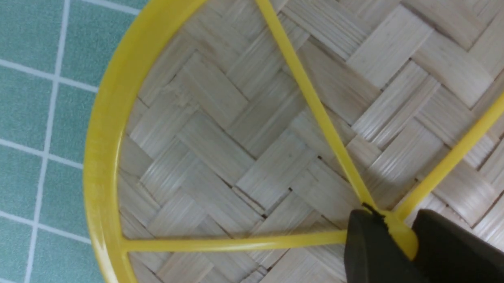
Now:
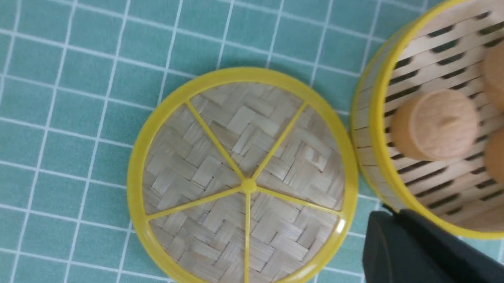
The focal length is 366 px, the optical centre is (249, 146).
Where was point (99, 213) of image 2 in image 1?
[69, 216]
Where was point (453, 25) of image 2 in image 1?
out of view
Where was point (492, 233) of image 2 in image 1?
out of view
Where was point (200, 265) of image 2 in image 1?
out of view
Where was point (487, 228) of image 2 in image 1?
out of view
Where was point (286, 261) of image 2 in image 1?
out of view
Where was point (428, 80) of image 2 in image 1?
out of view
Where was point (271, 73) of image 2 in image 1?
out of view
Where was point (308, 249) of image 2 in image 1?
out of view
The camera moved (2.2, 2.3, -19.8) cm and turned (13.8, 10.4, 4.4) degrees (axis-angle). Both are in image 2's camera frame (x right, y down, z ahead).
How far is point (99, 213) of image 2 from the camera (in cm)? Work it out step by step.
Match in image 1: (69, 216)
Lens distortion: small
Without the rotation = (69, 216) rotated by (-13.8, -10.4, -4.4) degrees = (-34, 350)
Parallax in y = 350 − 213 = 137 px
Pixels from centre = 350 − 146 = 204 px
Depth = (focal length × move down − pixels from centre × move ahead) ÷ parallax = (366 × 2.3 − 204 × (-19.8)) ÷ 137 = (841.8 − (-4039.2)) ÷ 137 = 4881 ÷ 137 = 35.6 cm
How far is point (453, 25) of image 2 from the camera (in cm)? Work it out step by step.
Match in image 1: out of view, so can't triangulate
Depth ≈ 35.9 cm
